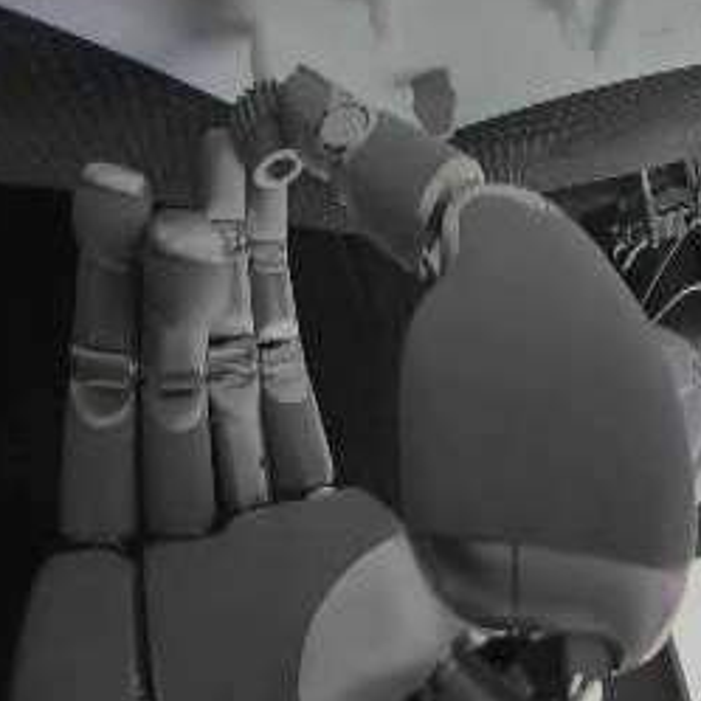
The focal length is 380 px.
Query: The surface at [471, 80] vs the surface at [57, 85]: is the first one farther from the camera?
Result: Yep.
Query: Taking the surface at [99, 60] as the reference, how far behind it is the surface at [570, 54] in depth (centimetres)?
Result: 4.7 centimetres.
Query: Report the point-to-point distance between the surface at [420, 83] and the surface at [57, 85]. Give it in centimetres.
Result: 15.3 centimetres.
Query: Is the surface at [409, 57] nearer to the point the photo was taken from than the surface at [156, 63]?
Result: Nope.
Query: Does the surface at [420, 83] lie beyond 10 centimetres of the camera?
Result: Yep.
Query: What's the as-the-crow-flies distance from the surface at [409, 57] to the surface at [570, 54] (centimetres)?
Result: 8.7 centimetres.
